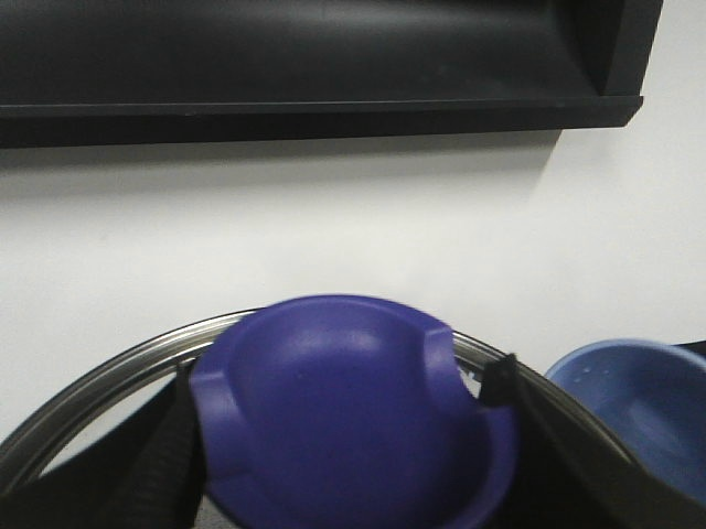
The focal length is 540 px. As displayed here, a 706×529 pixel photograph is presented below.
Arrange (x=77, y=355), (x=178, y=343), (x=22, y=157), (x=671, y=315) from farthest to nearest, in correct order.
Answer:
(x=671, y=315)
(x=77, y=355)
(x=22, y=157)
(x=178, y=343)

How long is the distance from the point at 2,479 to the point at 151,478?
0.09 meters

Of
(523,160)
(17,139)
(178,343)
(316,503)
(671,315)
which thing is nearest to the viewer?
(316,503)

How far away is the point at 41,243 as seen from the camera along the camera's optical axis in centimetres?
35.5

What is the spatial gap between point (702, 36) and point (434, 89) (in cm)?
27.0

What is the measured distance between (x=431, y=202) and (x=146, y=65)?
237mm

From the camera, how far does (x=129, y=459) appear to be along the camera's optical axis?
0.07m

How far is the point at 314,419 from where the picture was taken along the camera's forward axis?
110mm

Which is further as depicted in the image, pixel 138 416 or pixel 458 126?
pixel 458 126

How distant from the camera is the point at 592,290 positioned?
0.54 metres

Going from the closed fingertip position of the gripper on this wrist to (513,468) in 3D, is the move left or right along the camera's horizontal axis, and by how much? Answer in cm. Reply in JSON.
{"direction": "right", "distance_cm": 2.8}

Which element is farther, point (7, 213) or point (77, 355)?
point (77, 355)

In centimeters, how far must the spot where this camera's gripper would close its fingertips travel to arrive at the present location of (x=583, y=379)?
18.6

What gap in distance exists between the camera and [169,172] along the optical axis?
36.7 centimetres

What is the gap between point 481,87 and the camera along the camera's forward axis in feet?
1.20

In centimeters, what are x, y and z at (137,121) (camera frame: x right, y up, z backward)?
(-11.3, 6.3, -28.5)

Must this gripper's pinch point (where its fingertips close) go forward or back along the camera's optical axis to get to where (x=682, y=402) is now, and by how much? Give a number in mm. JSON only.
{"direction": "forward", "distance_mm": 136}

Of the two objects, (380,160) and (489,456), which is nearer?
(489,456)

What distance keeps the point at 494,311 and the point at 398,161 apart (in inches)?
7.10

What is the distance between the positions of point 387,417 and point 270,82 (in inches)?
9.83

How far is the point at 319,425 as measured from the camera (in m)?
0.11

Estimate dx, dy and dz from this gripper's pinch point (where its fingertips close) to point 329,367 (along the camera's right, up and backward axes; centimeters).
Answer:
(-0.5, 0.6, 0.0)

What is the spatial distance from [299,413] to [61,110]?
23.3 cm

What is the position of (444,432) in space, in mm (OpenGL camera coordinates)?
(18, -37, -106)

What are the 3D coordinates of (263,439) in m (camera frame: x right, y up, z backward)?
(-0.017, -0.038, -0.105)

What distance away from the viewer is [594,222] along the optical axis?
501 mm

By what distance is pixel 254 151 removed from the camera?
0.38 m
